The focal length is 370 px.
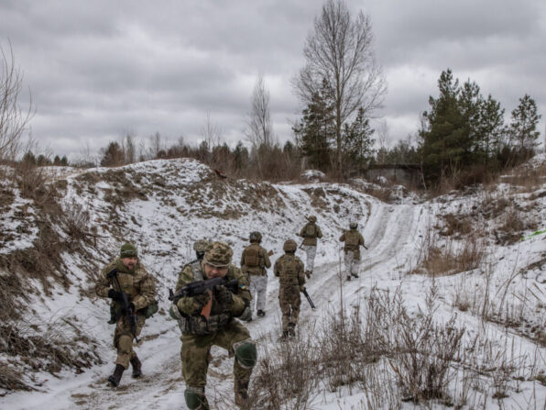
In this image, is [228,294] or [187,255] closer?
[228,294]

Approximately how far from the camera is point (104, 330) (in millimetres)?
5990

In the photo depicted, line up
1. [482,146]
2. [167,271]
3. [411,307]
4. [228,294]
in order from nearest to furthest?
[228,294] < [411,307] < [167,271] < [482,146]

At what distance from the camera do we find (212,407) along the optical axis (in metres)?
3.63

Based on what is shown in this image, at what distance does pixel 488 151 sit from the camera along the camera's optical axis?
27806mm

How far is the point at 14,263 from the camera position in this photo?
19.2 ft

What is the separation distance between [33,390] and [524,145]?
3760cm

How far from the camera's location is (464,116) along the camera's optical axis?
84.7 ft

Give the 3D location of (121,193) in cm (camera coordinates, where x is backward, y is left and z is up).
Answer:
(-1254, 515, 37)

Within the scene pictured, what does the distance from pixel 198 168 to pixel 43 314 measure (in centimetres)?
1205

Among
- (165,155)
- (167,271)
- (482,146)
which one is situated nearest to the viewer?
(167,271)

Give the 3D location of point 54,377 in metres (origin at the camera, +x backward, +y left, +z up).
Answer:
(-4.44, 2.63, -2.07)

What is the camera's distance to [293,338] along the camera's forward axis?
14.8 ft

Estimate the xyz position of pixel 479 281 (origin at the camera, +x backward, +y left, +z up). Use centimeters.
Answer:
(-798, -439, -162)

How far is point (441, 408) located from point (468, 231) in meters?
13.0

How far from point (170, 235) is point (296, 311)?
5.87 metres

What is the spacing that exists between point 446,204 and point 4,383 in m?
20.9

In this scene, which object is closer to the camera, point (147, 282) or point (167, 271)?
point (147, 282)

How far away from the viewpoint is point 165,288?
865 centimetres

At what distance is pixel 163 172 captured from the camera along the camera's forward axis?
51.2 ft

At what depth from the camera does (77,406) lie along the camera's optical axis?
12.9ft

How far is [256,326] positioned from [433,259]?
5.58 meters
